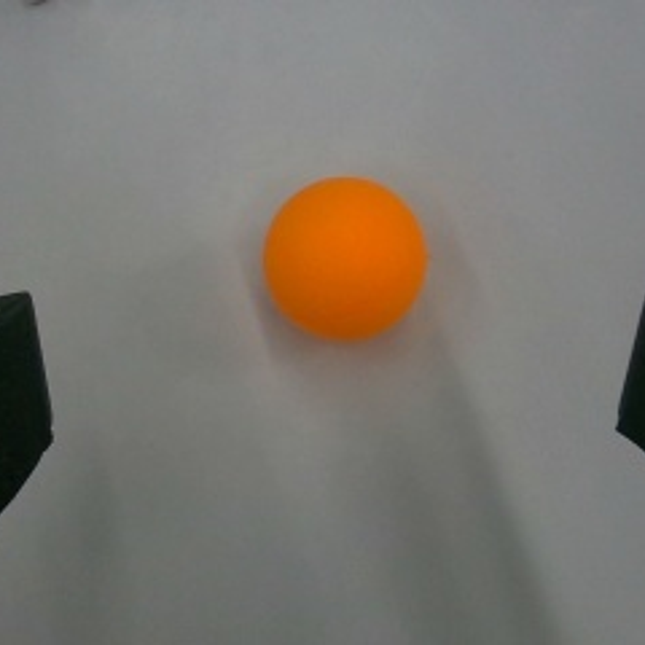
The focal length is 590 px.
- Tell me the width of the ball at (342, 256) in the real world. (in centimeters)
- 3.9 cm
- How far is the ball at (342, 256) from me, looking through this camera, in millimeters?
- 132 mm
